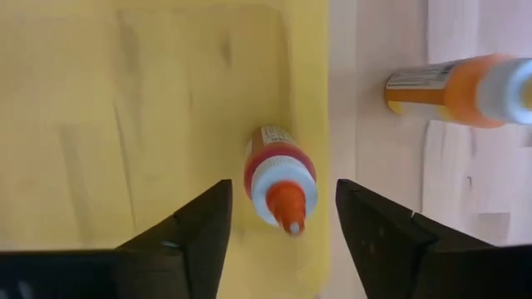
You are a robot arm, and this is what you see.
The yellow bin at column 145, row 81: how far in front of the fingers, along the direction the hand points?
0.102 m.
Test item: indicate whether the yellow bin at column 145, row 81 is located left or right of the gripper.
Left.
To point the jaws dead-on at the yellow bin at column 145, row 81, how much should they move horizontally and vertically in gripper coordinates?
0.096 m left / 0.033 m up.
